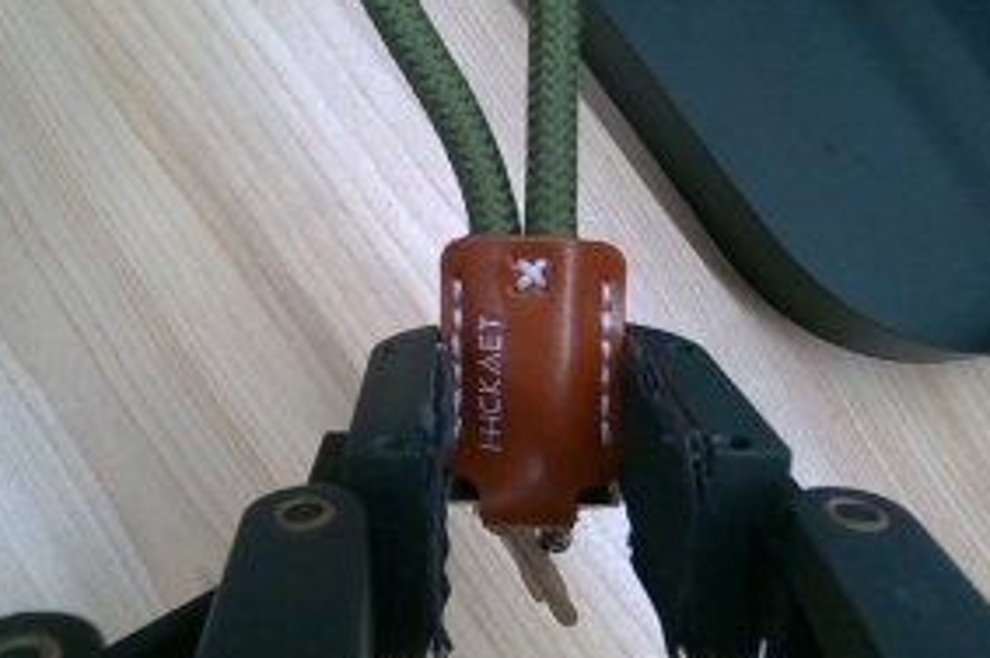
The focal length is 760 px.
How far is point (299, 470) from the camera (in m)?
0.22
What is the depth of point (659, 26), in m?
0.25
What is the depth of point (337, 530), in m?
0.07
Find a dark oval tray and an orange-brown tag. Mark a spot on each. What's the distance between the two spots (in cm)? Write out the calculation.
Dark oval tray: pixel (914, 96), depth ≈ 24.9 cm
Orange-brown tag: pixel (533, 285), depth ≈ 9.3 cm
Gap in the image plane ≈ 15.8 cm
Depth gap = 24.9 − 9.3 = 15.6 cm
Distance = √(gap in the image plane² + depth gap²) = √(15.8² + 15.6²) = 22.2 cm
